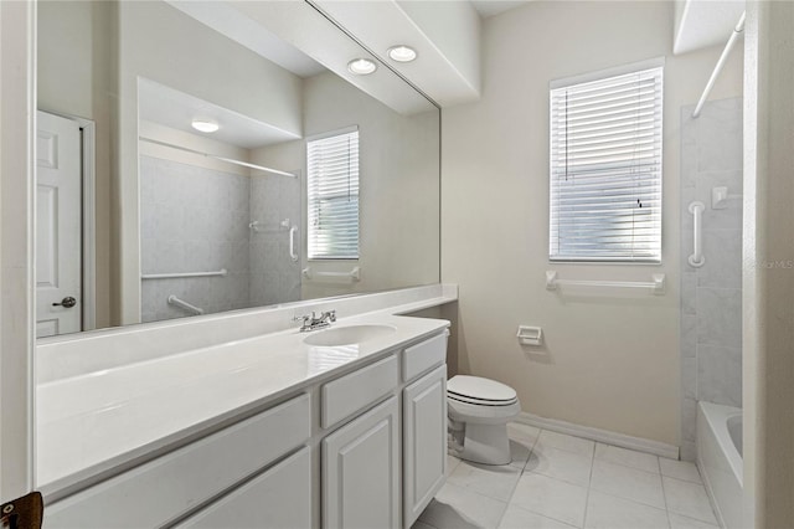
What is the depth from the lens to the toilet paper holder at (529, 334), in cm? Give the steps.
Opposite edges: (516, 335), (543, 335)
Physical size across the line of sight ≈ 18.3 cm
Size in pixels = 543 - 516 = 27 px
Focal length ≈ 380 px
Distance = focal length × physical size / size in pixels = 380 × 18.3 / 27 = 257.6 cm
